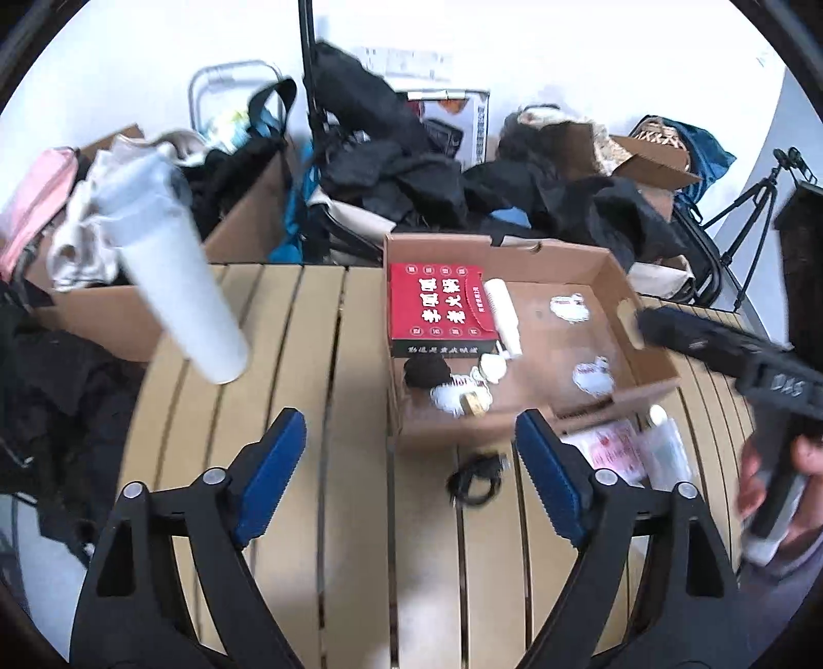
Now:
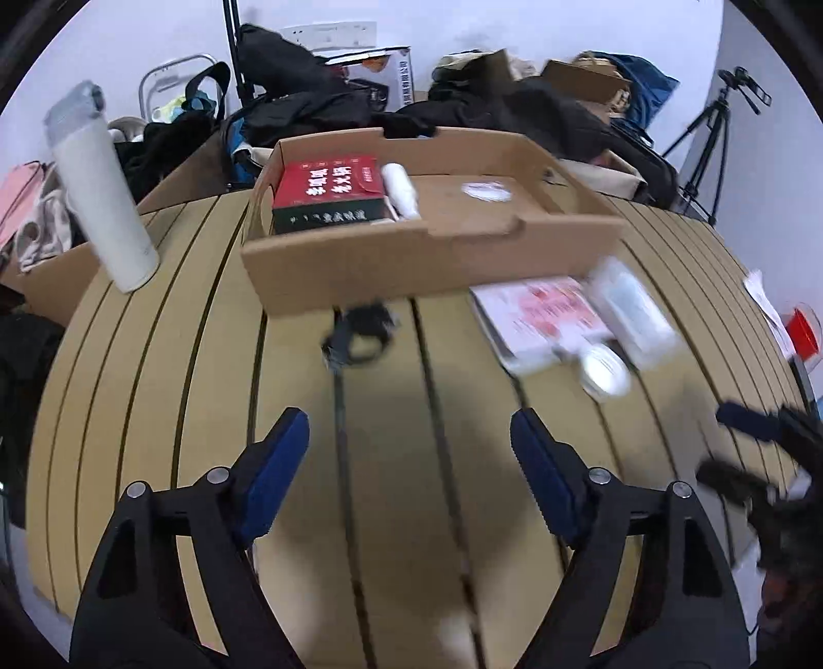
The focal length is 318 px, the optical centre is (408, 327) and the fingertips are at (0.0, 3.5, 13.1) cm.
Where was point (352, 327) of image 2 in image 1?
[473, 470]
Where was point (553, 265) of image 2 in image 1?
[619, 413]
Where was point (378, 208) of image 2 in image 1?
[490, 346]
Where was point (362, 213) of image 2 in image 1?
[475, 349]
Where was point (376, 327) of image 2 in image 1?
[491, 473]
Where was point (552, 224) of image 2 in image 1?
[633, 398]
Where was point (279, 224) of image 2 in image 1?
[397, 352]
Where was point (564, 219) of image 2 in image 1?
[641, 392]
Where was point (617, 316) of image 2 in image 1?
[653, 460]
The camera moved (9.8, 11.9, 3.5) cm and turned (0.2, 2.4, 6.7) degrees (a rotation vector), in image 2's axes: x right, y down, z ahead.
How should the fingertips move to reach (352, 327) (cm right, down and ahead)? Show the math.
Match in image 1: (473, 470)
Lens distortion: too large to triangulate
Depth ≈ 21.6 cm
Right of the camera = (x - centre x) * depth / focal length = (352 - 408) * 21.6 / 318 = -3.8 cm
Down from the camera = (y - centre y) * depth / focal length = (327 - 327) * 21.6 / 318 = 0.0 cm
From the fingertips = (right, down, depth) - fingertips = (-3.8, 0.0, 21.6) - (0.0, 3.5, 13.1) = (-3.8, -3.5, 8.5) cm
Between the fingers? no
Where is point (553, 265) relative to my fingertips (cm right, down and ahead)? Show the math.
Match in image 1: (619, 413)
Lens distortion: too large to triangulate
Depth ≈ 24.7 cm
Right of the camera ≈ 12.4 cm
Down from the camera ≈ -5.3 cm
From the fingertips = (right, down, depth) - fingertips = (12.4, -5.3, 24.7) - (0.0, 3.5, 13.1) = (12.4, -8.8, 11.6) cm
Between the fingers? no
